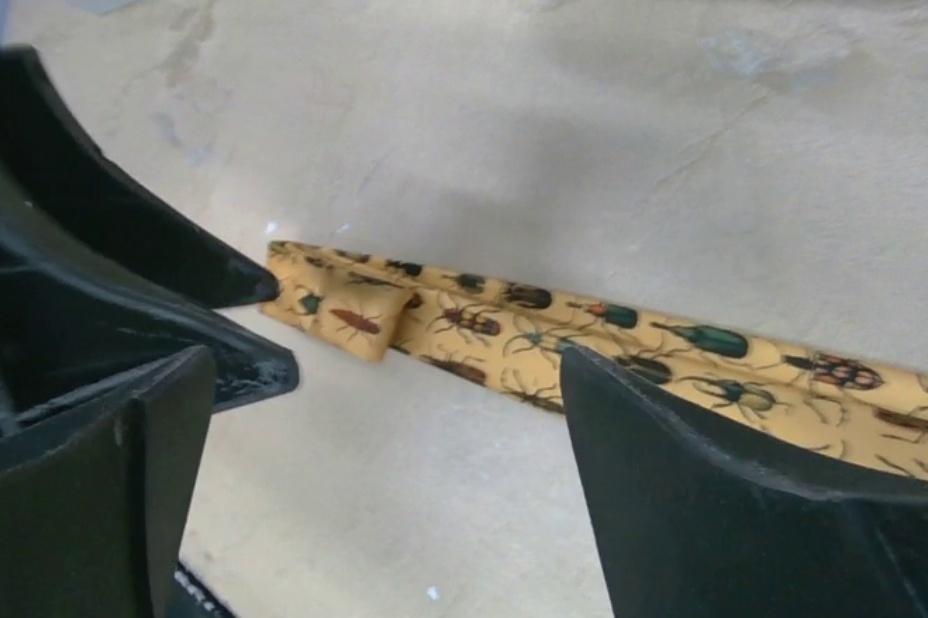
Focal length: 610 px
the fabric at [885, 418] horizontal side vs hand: right
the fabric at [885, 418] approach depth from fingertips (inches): 0.2
